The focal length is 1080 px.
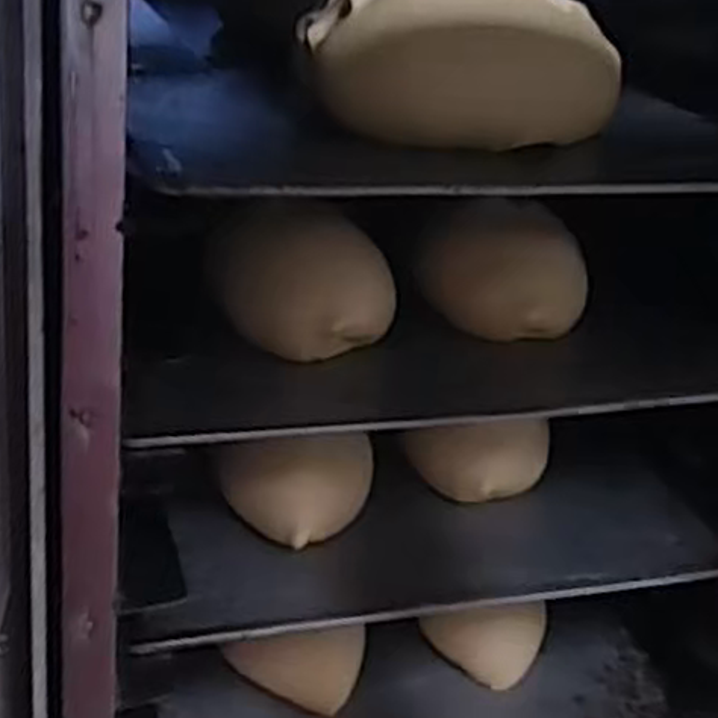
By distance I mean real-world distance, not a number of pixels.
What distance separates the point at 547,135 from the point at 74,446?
0.36 m

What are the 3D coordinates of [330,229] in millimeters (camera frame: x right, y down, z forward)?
(-18, -85, 706)

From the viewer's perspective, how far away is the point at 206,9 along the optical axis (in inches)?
40.17

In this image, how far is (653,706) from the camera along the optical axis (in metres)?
0.85

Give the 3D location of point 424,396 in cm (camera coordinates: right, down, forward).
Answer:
(4.3, 2.4, 71.6)

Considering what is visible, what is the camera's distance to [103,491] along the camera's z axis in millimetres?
525

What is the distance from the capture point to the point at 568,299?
735 millimetres

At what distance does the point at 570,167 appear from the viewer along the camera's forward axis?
0.70 meters

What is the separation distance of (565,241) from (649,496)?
0.22m

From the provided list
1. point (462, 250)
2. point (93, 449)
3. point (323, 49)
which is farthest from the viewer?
point (462, 250)

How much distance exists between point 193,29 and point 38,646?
2.162ft

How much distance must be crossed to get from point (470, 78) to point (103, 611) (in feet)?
1.25

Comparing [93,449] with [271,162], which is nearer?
[93,449]

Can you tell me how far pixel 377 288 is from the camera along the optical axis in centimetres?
70.1

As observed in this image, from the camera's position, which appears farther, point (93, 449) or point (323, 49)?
point (323, 49)

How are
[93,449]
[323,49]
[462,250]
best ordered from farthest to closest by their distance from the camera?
[462,250]
[323,49]
[93,449]

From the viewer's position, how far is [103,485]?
52.3 cm

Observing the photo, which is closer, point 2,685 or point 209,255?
point 2,685

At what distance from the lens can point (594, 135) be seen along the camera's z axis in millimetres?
697

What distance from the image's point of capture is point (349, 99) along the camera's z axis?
0.66 m

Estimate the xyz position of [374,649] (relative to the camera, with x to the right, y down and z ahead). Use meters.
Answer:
(0.012, 0.224, 0.858)

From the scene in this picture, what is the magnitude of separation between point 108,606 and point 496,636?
397mm

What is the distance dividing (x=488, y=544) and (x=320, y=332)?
0.714 ft
